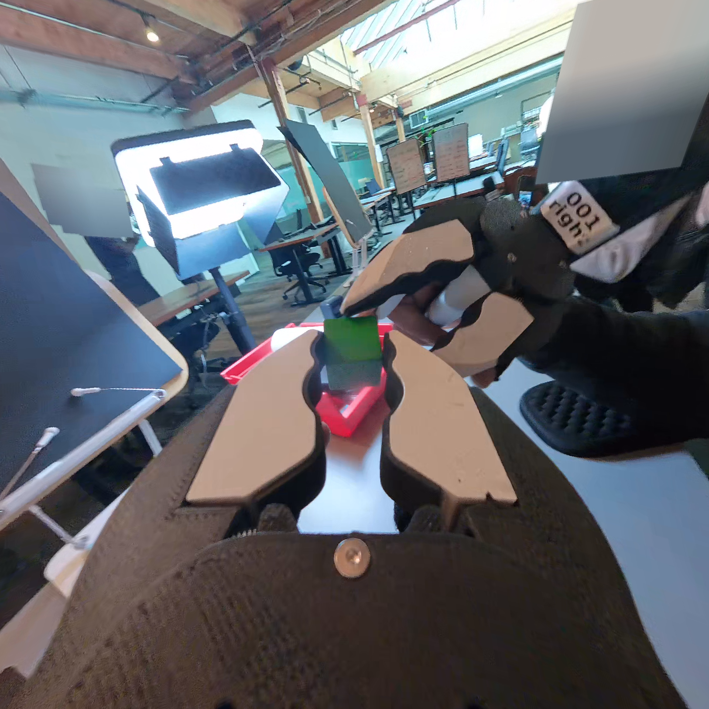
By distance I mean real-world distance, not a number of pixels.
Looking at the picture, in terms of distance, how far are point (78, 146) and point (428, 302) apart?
19.040 ft

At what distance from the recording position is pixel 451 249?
162 millimetres

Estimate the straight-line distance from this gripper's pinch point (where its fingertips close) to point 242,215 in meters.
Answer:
0.667

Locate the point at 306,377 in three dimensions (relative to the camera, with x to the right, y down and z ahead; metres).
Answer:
(-0.016, 0.007, 0.097)

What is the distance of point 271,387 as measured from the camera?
0.302 ft

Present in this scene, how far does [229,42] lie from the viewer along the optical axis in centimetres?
370.1

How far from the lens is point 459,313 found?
0.203 meters

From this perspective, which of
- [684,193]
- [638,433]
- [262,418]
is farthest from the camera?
[638,433]

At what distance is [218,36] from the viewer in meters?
4.195

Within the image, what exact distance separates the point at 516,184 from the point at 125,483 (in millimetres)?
3492

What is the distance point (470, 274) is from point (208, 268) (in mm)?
656

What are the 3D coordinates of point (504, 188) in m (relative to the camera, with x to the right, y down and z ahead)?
(1.252, -1.385, 2.481)

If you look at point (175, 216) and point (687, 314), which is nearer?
point (687, 314)

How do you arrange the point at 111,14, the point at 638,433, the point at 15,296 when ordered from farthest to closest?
the point at 111,14
the point at 15,296
the point at 638,433

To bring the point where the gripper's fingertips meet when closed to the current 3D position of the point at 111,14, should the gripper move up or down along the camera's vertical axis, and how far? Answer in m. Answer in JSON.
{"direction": "up", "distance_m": 3.791}

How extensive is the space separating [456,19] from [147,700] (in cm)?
724.5

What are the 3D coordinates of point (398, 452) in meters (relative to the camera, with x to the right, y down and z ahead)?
(0.011, 0.024, 0.073)

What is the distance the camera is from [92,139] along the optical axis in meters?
3.998

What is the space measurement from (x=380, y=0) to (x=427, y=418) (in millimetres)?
5666

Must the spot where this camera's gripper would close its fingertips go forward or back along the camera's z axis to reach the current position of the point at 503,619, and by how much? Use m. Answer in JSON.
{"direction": "back", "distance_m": 0.101}

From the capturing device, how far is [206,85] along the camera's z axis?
4.795m

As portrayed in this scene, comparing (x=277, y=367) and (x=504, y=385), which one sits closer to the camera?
(x=277, y=367)

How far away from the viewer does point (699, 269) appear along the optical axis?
757mm

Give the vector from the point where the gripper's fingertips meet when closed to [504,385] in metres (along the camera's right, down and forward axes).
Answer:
(0.241, 0.059, 0.335)

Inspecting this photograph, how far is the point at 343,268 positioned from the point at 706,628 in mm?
4485

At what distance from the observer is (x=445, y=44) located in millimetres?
4928

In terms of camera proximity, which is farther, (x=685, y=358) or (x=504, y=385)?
(x=504, y=385)
